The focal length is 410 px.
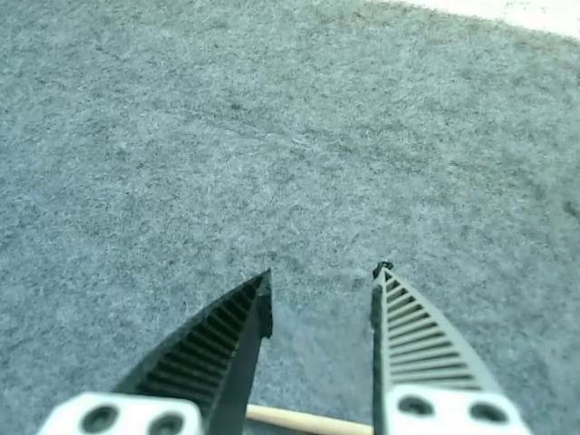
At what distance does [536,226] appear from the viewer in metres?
0.174

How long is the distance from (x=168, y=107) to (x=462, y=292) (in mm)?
171

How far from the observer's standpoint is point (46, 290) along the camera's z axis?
0.183 m

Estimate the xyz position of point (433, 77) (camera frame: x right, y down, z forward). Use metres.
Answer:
(0.075, -0.072, 0.213)

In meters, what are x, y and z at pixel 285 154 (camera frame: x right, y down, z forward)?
(-0.002, -0.031, 0.201)

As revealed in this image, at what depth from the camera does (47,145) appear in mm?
218

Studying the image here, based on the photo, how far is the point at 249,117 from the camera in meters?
0.213

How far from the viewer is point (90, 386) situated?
164 millimetres

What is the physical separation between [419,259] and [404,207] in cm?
2.5

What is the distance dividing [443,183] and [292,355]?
0.101m

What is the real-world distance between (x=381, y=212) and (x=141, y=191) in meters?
0.115

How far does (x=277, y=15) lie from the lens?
0.798 ft

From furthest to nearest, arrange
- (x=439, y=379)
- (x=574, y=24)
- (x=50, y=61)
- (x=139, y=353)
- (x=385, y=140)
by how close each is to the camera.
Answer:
(x=50, y=61), (x=574, y=24), (x=385, y=140), (x=139, y=353), (x=439, y=379)

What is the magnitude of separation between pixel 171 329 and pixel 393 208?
109 millimetres

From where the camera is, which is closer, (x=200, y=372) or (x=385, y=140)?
(x=200, y=372)

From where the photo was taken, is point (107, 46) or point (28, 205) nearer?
point (28, 205)

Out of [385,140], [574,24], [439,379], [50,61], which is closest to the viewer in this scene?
[439,379]

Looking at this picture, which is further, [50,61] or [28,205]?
[50,61]

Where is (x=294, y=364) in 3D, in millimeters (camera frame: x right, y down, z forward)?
(2, 58, 160)

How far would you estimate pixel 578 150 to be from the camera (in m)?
0.187

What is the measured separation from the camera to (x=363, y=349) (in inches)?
6.27

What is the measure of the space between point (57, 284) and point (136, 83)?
0.381ft

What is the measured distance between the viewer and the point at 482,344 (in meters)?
0.156
